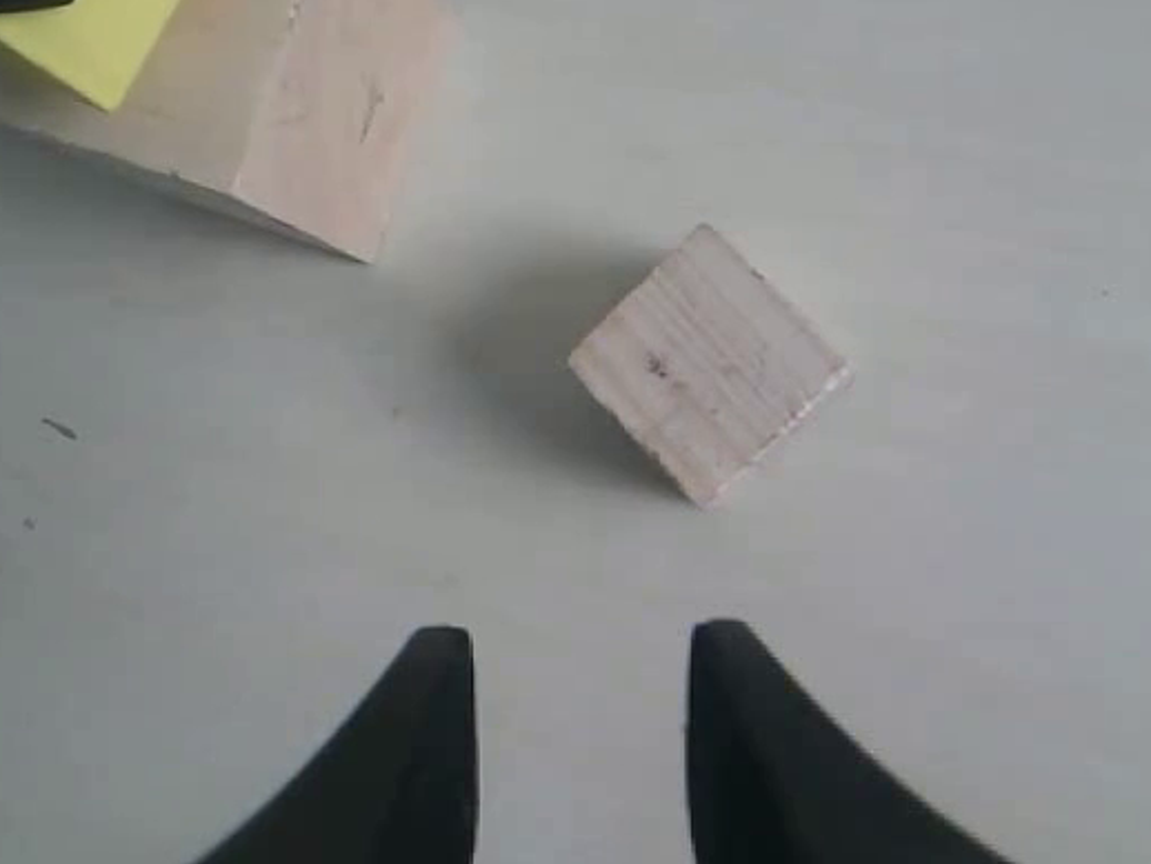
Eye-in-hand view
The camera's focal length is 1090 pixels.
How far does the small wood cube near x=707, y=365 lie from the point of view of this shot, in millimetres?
The small wood cube near x=707, y=365 sits about 263 millimetres away.

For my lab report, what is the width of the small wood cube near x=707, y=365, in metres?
roughly 0.048 metres

